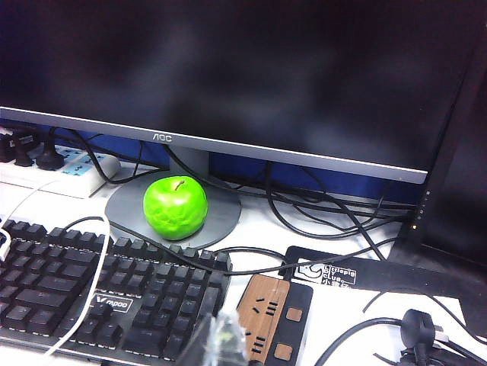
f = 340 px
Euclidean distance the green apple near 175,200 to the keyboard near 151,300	12 cm
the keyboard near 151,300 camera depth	34 cm
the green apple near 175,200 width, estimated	8 cm
